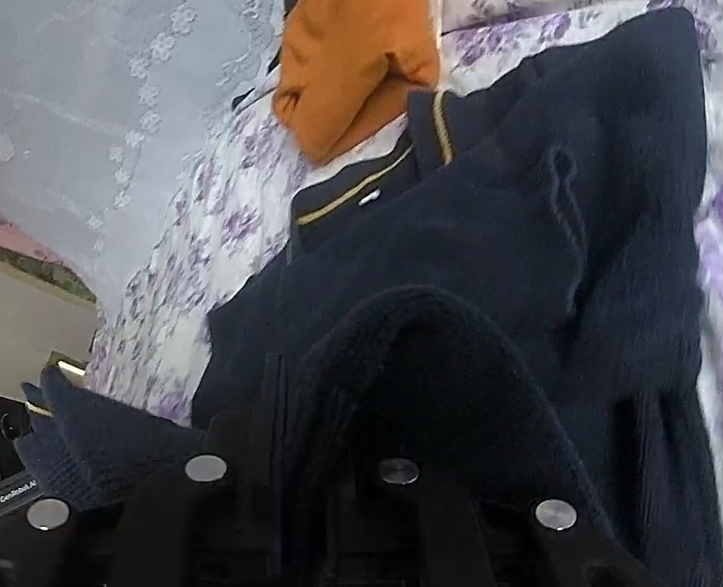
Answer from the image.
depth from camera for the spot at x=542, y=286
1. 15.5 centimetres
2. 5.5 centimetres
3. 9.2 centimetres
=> 1.
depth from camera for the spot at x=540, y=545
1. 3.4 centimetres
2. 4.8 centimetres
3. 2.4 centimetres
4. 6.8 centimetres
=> 4.
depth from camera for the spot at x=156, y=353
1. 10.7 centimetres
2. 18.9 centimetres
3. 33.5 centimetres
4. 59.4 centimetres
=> 4.
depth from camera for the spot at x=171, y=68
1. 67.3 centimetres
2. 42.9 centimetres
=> 1.
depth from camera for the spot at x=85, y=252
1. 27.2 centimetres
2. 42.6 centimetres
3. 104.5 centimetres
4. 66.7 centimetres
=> 3.
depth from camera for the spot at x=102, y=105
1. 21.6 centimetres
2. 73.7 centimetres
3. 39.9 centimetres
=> 2.
